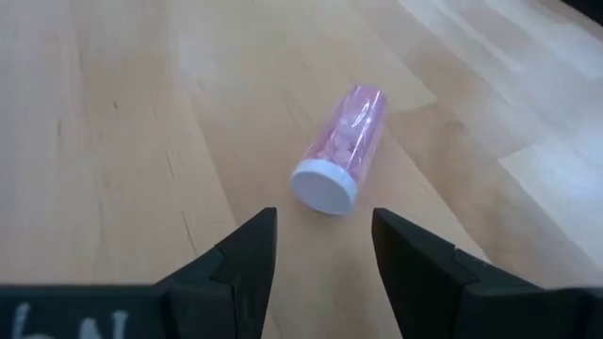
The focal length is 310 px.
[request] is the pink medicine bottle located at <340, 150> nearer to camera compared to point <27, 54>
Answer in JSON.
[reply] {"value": true}
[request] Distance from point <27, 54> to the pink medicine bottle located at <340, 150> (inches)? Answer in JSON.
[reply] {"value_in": 7}
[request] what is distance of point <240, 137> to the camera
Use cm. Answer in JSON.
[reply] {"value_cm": 15}
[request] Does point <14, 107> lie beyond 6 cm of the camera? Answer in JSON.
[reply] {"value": true}
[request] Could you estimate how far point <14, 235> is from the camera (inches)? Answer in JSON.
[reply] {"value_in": 4}
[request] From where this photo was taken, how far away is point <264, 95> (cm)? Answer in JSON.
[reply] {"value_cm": 17}
